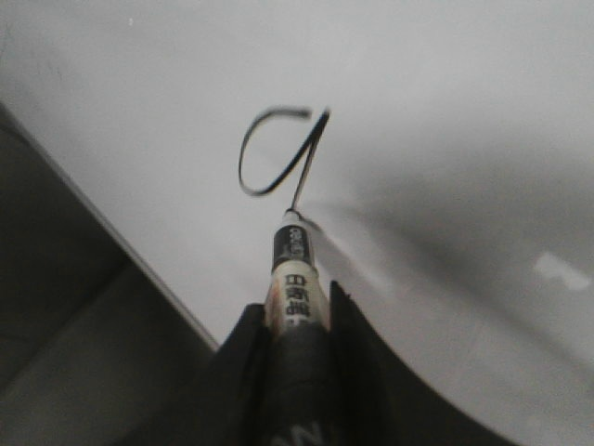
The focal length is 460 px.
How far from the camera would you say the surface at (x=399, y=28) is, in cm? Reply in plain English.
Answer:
From where the picture was taken, the surface at (x=399, y=28) is about 13.1 cm away.
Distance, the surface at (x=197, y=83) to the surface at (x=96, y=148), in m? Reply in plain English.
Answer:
A straight line from the surface at (x=197, y=83) to the surface at (x=96, y=148) would be 0.188 m long.
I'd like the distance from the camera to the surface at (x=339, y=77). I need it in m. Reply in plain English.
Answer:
The estimated depth of the surface at (x=339, y=77) from the camera is 0.155 m.
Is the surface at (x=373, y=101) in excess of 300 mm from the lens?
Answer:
no
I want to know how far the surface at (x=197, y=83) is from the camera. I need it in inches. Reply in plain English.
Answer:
Seen from the camera, the surface at (x=197, y=83) lies at a depth of 8.6 in.
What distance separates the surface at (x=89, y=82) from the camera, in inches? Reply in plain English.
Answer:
The surface at (x=89, y=82) is at a depth of 12.5 in.
